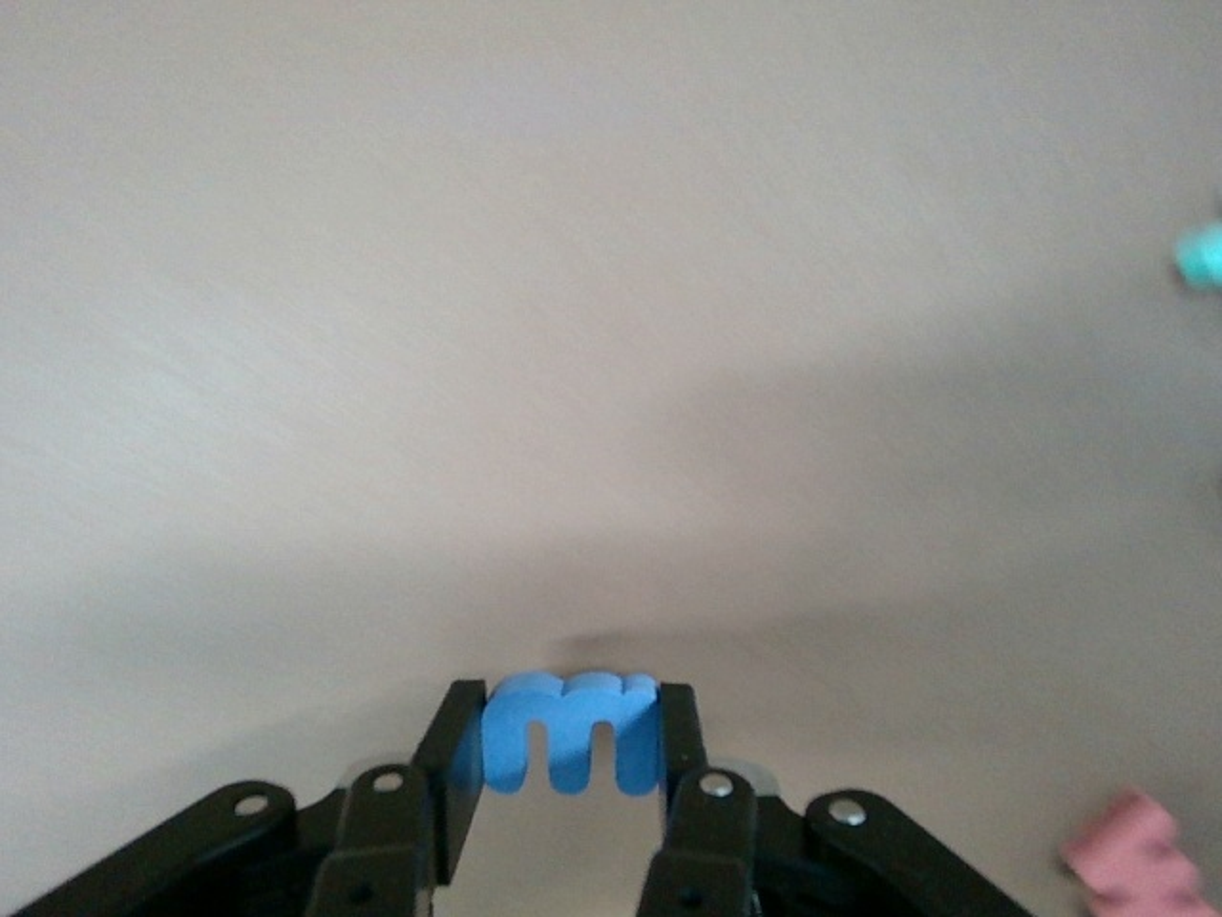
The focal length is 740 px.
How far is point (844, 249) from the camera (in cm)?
17.0
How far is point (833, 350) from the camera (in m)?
0.172
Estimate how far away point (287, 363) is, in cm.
17.7
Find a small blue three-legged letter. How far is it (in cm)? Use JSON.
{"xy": [569, 728], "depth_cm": 15.2}
